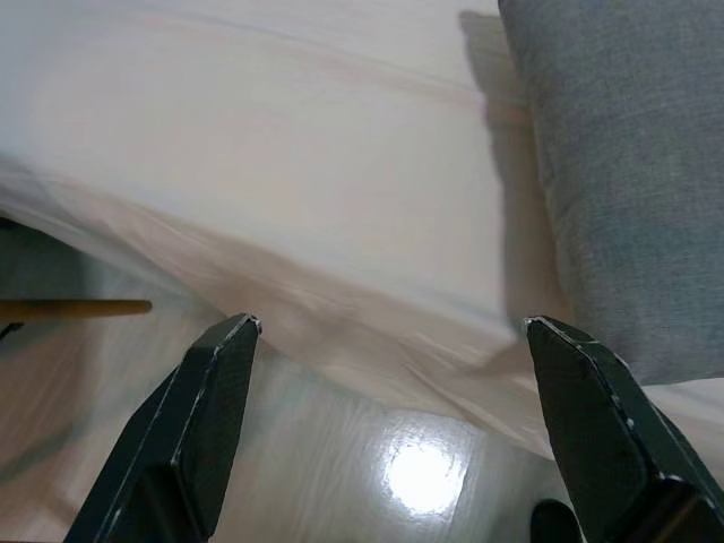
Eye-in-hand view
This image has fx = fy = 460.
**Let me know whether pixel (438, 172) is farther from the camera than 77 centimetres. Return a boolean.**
false

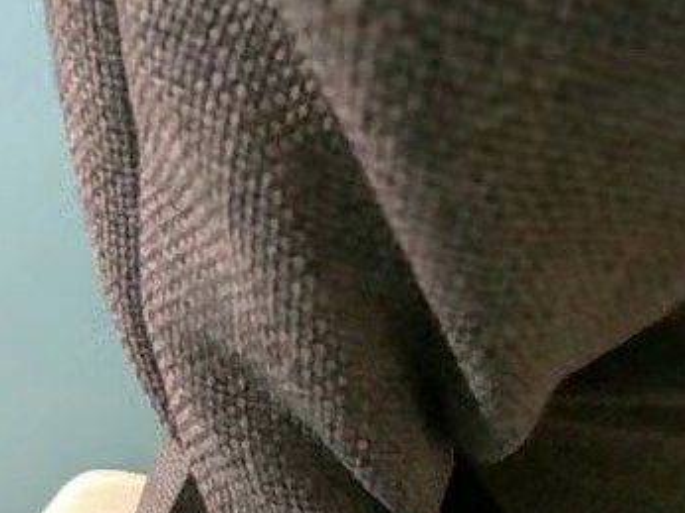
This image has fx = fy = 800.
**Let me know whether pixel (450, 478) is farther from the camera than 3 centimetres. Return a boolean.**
true

